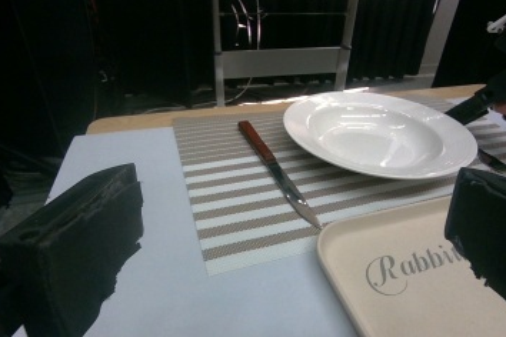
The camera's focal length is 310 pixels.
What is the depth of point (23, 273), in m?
0.054
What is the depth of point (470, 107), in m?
0.369
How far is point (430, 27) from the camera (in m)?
2.534
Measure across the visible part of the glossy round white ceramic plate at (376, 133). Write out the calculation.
Physical size ≈ 20.4 cm
Edge pixels: (285, 116), (474, 154)
Apparent size = sqrt((474 - 285)^2 + (154 - 116)^2) = 193 px
